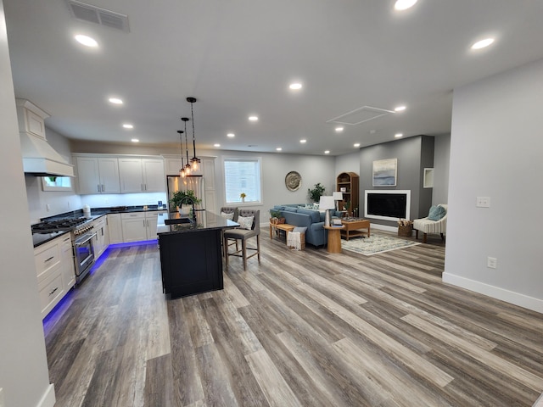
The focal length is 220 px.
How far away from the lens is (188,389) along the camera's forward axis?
5.20 feet

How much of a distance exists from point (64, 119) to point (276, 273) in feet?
15.1

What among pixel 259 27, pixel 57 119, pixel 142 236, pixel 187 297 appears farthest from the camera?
pixel 142 236

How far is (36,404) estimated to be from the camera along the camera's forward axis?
133 centimetres

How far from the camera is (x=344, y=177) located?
345 inches

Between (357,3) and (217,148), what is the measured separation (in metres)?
6.00

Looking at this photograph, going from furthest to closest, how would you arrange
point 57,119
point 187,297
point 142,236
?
point 142,236, point 57,119, point 187,297

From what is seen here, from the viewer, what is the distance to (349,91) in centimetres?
307

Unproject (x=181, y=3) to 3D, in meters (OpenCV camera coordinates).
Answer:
(-0.63, -1.40, 1.54)

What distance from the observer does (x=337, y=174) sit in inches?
374

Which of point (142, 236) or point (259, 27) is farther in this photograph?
point (142, 236)

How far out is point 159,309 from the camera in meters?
2.68

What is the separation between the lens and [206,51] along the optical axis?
208 cm

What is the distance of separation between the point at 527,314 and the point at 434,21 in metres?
3.12

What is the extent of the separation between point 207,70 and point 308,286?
303cm

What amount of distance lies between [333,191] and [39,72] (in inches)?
352

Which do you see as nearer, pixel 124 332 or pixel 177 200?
pixel 124 332

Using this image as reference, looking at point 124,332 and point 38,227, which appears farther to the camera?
point 38,227

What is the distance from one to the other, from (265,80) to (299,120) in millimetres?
1804

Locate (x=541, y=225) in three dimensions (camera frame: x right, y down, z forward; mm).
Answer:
(2979, 238, 2426)

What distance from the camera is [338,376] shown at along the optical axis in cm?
165

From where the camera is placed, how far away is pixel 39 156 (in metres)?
3.01

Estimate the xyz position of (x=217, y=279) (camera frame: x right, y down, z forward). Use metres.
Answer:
(-0.78, 1.09, 3.17)
